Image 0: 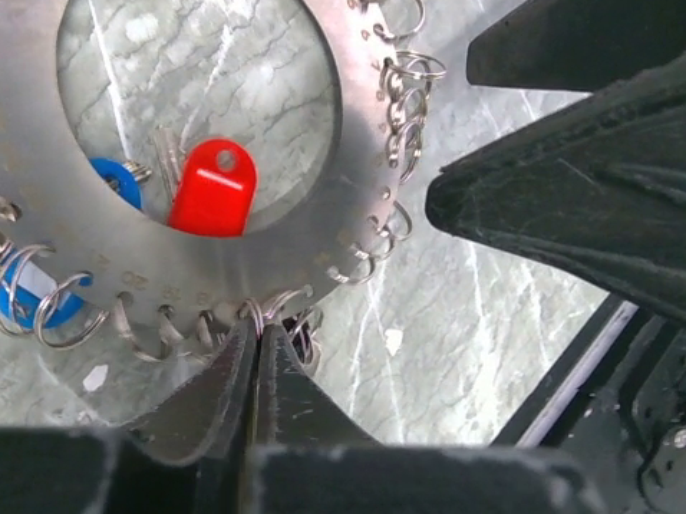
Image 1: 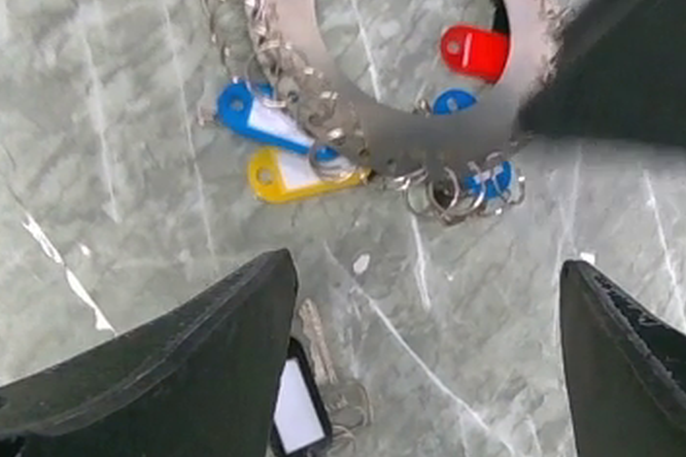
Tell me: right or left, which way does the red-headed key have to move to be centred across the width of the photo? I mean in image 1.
left

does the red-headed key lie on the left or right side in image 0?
left

